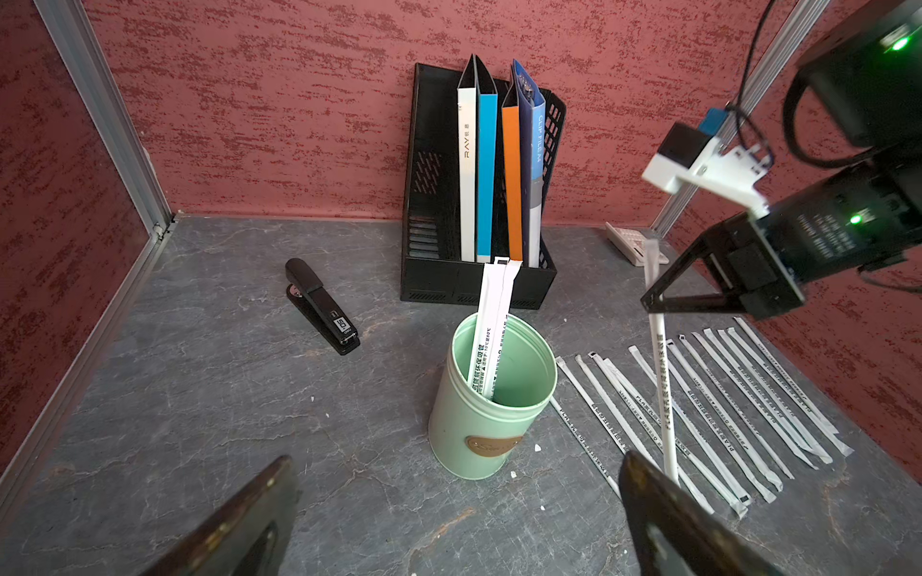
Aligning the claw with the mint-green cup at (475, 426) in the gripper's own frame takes 1.7 cm right and 16.0 cm down.
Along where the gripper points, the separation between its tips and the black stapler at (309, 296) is 33.2 cm.
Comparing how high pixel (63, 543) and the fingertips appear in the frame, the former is lower.
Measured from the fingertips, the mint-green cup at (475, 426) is 22.2 cm away.
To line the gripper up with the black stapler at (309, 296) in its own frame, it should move 20.6 cm left and 12.8 cm down.
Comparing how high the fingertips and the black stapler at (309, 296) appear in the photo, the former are lower.
